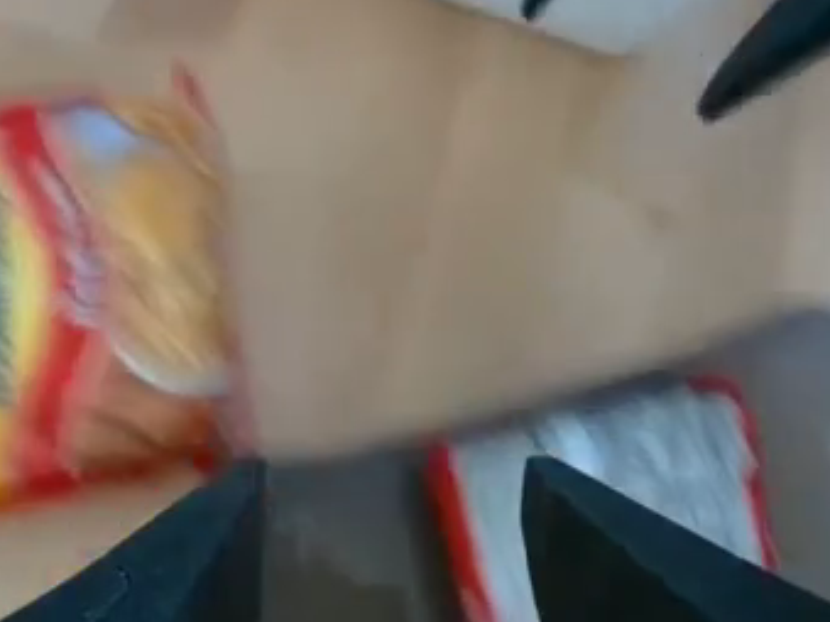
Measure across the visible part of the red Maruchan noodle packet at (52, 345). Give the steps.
Actual size ≈ 12.5 cm
Opposite edges: (41, 100), (60, 492)
Size in pixels = √((60 − 41)² + (492 − 100)²) = 392 px
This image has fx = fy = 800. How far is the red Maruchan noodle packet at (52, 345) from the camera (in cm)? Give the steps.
Depth = focal length × actual size / size in pixels = 800 × 12.5 / 392 = 25.5 cm
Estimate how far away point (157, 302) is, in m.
0.241
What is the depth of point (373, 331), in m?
0.284
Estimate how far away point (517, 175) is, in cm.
30.7
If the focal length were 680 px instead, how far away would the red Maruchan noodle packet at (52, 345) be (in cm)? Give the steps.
Depth = focal length × actual size / size in pixels = 680 × 12.5 / 392 = 21.7 cm
